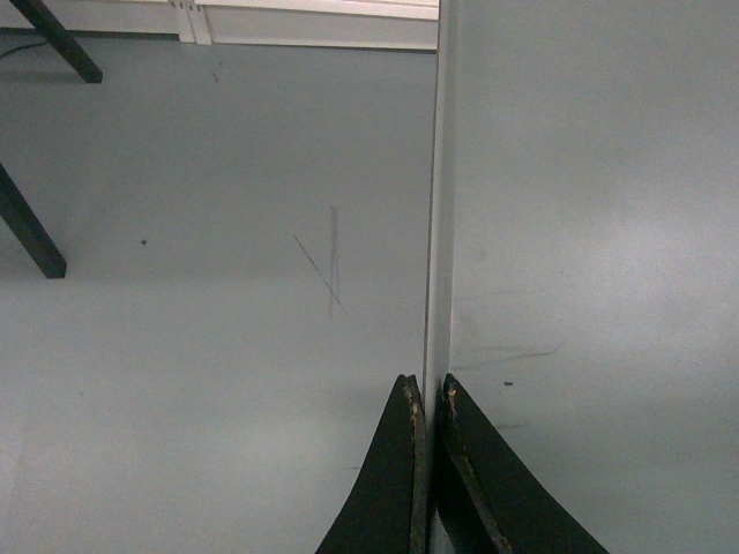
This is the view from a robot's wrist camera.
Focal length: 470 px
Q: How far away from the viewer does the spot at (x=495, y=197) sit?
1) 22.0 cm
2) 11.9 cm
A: 2
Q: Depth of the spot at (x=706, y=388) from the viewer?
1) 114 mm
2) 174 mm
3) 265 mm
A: 1
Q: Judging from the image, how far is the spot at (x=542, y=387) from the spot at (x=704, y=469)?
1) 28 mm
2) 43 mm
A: 2
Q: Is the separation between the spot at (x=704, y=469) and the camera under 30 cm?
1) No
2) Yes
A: 2
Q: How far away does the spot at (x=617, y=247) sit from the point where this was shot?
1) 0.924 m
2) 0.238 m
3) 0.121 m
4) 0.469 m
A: 3
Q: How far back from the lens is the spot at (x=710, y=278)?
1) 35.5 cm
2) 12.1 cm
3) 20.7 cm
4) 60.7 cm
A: 2
